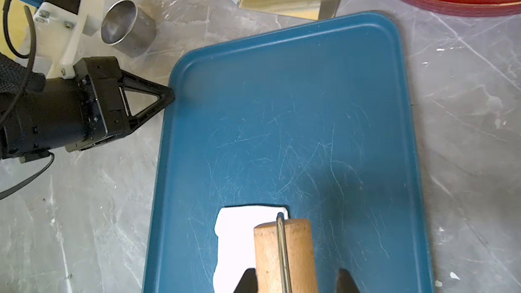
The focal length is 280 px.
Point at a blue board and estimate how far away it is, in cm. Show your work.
Pixel: (286, 113)
Edge pixels: (154, 192), (422, 192)
Size in the image = 422 - 154 = 268 px
Real size ≈ 27.9 cm
Distance from the camera = focal length * real size / size in the image = 280 * 27.9 / 268 = 29.1 cm
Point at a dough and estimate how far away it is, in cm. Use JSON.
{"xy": [235, 243], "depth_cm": 27.7}
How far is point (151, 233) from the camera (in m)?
0.309
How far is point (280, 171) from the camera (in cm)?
28.1
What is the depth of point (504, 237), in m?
0.211
